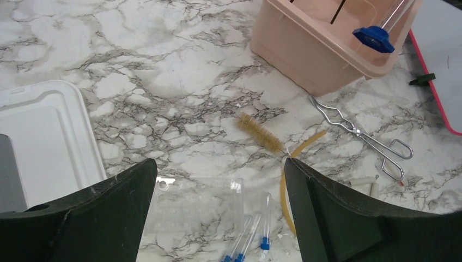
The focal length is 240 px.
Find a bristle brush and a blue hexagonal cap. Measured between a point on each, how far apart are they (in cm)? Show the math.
Bristle brush: at (265, 138), depth ~ 38.6 cm
Blue hexagonal cap: at (372, 35), depth ~ 29.7 cm
Gap across the image ~ 18.2 cm
Depth gap = 38.6 - 29.7 = 8.9 cm
Distance = sqrt(gap across the image**2 + depth gap**2) = sqrt(18.2**2 + 8.9**2) = 20.3 cm
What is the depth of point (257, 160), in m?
0.391
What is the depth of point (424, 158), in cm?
47.7
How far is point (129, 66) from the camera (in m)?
0.380
